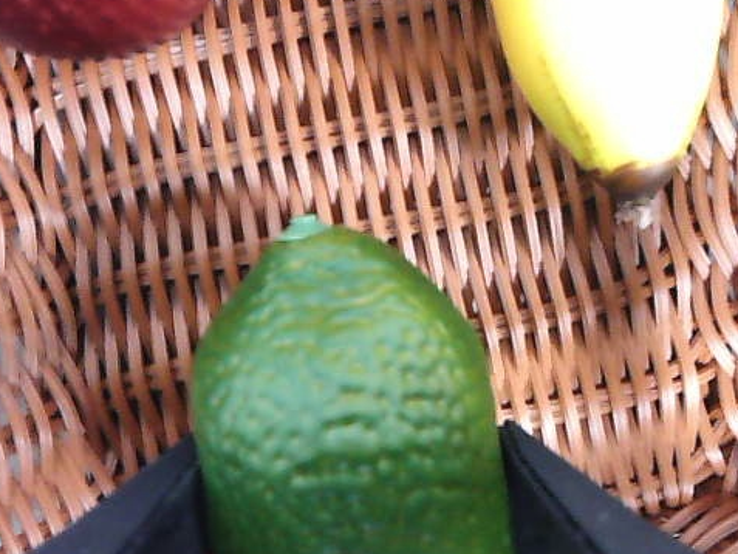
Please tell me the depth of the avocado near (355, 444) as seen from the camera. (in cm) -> 9.0
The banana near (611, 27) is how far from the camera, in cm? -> 11.1
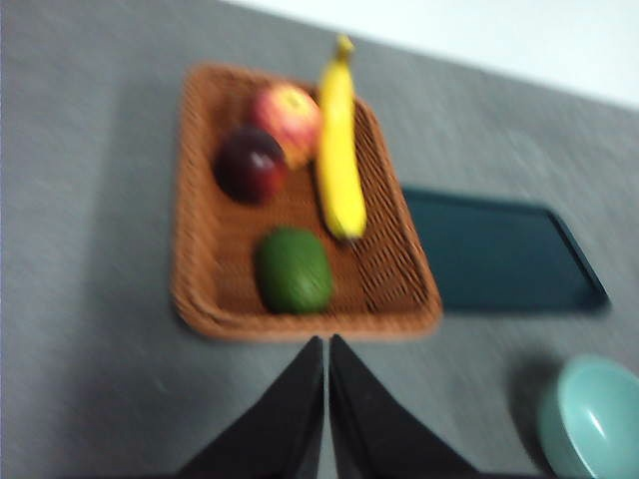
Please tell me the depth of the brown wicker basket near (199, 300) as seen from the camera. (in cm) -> 27.8
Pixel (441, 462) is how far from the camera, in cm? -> 6.9
